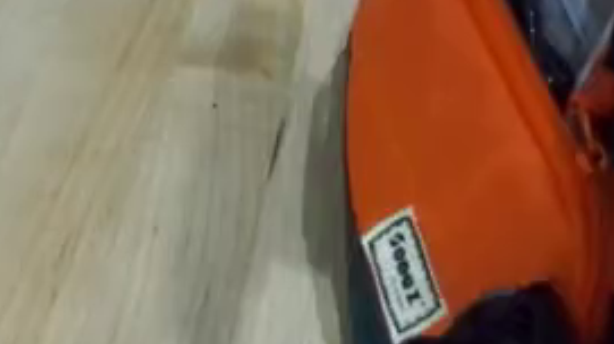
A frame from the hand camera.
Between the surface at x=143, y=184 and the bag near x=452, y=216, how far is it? approx. 12.1 centimeters
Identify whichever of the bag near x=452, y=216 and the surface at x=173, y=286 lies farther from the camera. the surface at x=173, y=286
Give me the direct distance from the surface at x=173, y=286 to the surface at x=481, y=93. approx. 12.0 centimeters
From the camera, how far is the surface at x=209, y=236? approx. 28.7 centimeters
